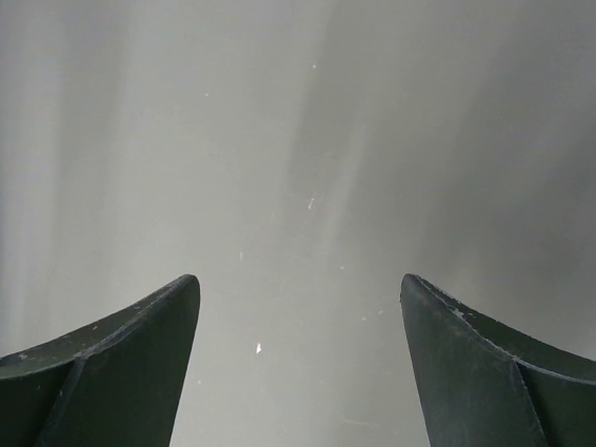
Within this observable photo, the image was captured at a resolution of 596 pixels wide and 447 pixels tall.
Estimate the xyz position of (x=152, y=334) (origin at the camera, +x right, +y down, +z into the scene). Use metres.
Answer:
(-0.036, 0.028, 0.103)

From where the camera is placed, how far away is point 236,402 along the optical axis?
0.901ft

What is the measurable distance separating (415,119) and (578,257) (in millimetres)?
86

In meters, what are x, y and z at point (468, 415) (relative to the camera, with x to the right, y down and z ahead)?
(0.038, 0.043, 0.089)

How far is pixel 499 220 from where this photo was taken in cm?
16.8

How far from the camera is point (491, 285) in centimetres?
17.3

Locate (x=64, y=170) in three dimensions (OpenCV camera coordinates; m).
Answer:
(-0.197, -0.044, 0.351)

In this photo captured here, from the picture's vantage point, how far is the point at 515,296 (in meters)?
0.169

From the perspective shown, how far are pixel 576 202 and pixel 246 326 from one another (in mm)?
188

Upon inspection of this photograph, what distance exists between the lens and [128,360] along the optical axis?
90mm

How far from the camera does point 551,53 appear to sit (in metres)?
0.150

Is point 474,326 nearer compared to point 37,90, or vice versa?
point 474,326

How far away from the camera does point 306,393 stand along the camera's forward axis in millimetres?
240

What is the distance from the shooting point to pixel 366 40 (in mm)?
189

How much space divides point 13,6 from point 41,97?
81mm

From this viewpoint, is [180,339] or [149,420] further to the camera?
[180,339]

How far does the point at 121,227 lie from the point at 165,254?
2.05 inches

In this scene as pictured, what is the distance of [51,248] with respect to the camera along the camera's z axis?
1.262ft

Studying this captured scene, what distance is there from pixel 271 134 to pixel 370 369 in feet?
0.448

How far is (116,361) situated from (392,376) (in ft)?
0.515

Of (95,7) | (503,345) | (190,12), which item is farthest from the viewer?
(95,7)

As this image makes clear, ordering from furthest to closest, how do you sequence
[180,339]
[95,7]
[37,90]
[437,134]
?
[37,90] > [95,7] > [437,134] > [180,339]

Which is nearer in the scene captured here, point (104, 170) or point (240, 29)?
point (240, 29)
